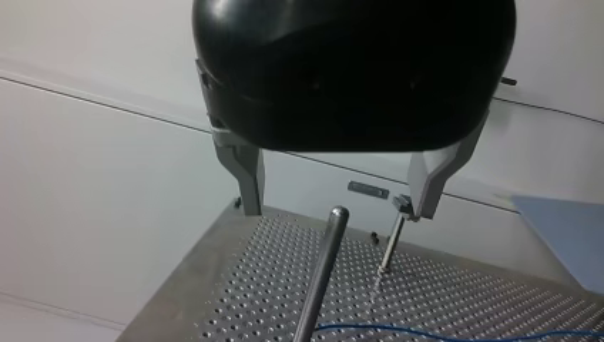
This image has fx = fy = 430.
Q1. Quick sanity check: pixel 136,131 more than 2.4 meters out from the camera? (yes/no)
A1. No

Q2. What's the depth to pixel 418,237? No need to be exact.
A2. Approximately 1.2 meters

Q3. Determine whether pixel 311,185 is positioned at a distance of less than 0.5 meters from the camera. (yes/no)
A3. No

